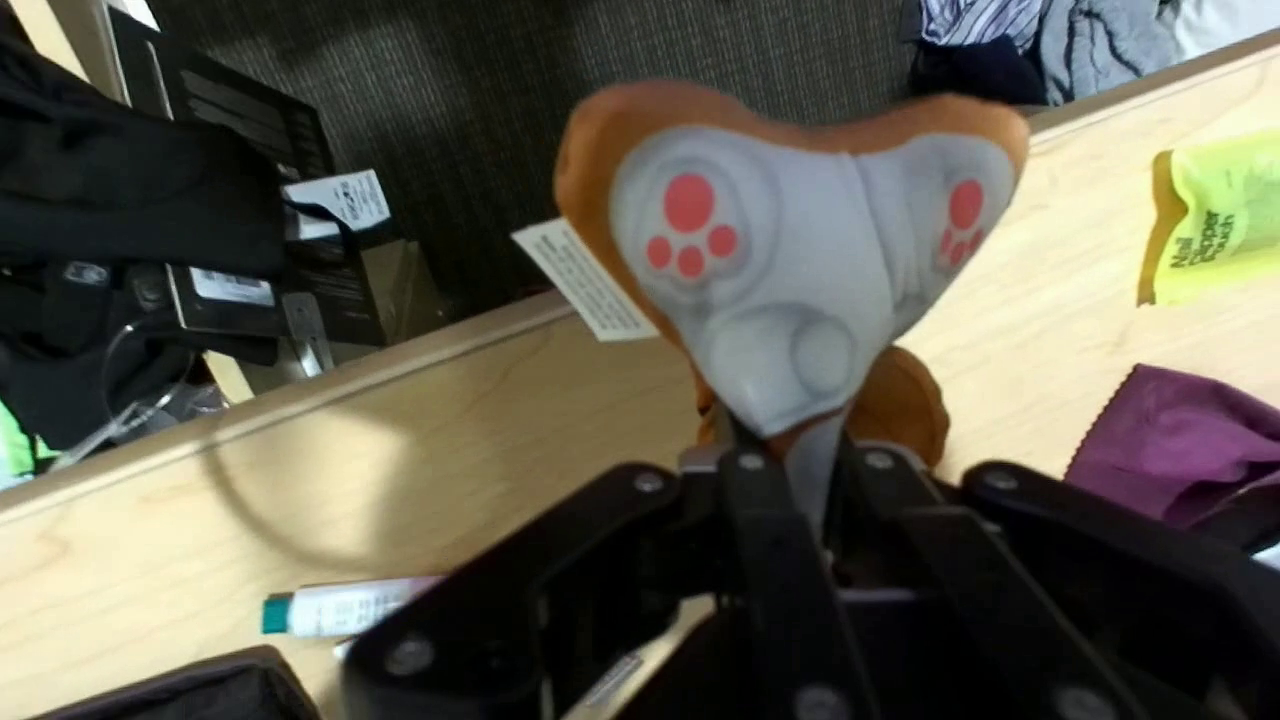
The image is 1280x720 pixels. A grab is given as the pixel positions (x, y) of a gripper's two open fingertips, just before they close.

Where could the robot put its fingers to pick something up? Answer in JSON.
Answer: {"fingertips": [[327, 644], [331, 557]]}

